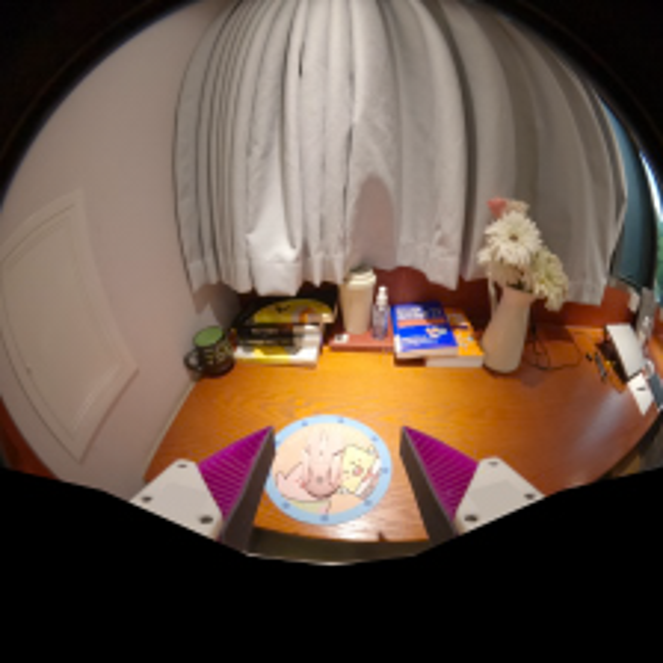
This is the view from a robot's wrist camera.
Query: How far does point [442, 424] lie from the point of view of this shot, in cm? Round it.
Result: 44 centimeters.
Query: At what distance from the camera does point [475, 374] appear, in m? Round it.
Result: 0.54 meters.
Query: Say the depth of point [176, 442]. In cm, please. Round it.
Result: 42 centimeters.
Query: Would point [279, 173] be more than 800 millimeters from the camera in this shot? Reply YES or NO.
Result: NO.
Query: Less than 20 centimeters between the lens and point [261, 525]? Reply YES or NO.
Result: NO.
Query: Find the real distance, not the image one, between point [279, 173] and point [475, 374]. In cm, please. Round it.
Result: 60 centimeters.
